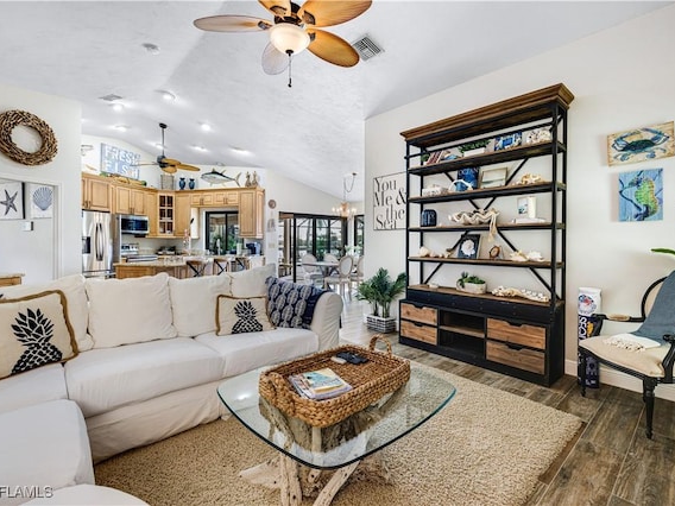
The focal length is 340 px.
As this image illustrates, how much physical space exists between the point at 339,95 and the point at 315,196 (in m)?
4.92

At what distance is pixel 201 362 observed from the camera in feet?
7.29

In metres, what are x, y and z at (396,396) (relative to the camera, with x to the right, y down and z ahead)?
(0.30, 0.72, 1.70)

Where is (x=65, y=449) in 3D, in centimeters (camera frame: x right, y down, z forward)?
(-96, 70, 125)

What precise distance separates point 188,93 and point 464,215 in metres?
4.33

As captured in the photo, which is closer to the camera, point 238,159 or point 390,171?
point 390,171

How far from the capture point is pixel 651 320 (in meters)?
2.37

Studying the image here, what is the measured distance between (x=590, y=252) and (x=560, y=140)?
1.05 metres

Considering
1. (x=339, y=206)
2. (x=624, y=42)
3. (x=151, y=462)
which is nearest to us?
(x=151, y=462)

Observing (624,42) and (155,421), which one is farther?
(624,42)

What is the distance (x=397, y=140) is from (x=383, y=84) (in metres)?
0.73

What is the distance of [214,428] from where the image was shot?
2212 millimetres

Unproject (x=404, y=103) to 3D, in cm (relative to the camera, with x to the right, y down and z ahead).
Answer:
(88, -193, 434)

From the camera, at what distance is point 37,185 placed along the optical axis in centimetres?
476

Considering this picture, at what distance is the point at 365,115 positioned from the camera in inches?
188

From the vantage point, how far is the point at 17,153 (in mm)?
4352

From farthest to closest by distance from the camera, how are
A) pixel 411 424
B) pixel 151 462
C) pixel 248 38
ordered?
pixel 248 38, pixel 151 462, pixel 411 424

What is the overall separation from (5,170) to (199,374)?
13.8 ft

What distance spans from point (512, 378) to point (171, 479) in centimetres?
269

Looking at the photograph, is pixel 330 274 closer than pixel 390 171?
No

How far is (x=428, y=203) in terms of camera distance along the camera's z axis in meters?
4.04

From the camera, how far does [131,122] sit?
6.38 meters

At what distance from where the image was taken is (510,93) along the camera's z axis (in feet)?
11.0
